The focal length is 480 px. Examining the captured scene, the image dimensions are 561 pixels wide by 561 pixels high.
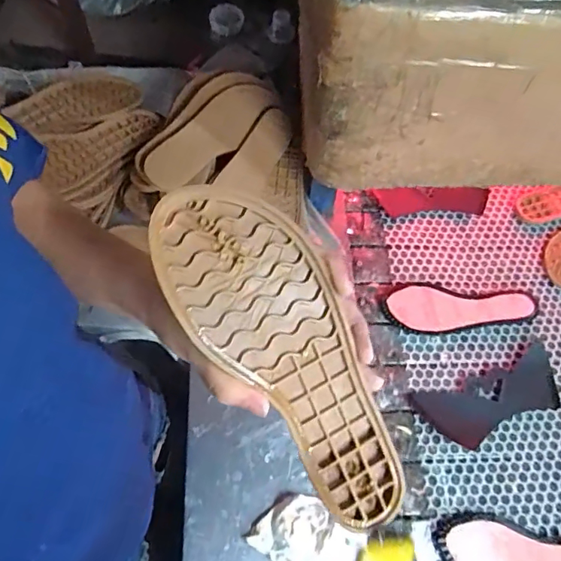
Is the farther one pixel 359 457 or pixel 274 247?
pixel 359 457

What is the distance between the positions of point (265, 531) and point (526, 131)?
557 millimetres

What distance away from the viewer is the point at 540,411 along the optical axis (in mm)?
663

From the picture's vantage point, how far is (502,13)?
0.445m

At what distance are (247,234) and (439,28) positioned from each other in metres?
0.328

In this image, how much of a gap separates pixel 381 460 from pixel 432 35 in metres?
0.394

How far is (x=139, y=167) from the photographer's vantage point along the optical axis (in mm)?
622

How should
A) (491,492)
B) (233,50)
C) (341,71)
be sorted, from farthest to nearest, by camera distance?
(233,50), (491,492), (341,71)

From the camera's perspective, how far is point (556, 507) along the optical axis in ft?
2.003

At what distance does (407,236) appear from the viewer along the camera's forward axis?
30.49 inches

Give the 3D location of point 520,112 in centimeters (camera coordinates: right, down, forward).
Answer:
(27.1, -19.0, 53.9)

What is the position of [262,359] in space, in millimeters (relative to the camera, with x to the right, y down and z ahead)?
(-11, 47, 282)

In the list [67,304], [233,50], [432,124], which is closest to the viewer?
[67,304]

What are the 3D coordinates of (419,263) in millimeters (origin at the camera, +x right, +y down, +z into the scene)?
(221, -27, 758)

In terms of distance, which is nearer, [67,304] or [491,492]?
[67,304]

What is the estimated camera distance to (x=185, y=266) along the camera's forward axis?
26.9cm

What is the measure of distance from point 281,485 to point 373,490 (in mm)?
296

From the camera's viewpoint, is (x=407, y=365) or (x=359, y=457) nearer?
(x=359, y=457)

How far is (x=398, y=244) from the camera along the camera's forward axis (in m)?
0.770

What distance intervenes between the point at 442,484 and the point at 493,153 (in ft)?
1.400

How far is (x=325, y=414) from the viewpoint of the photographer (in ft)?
0.986

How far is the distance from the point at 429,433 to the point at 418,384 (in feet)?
0.221

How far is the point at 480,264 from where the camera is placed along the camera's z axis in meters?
0.764
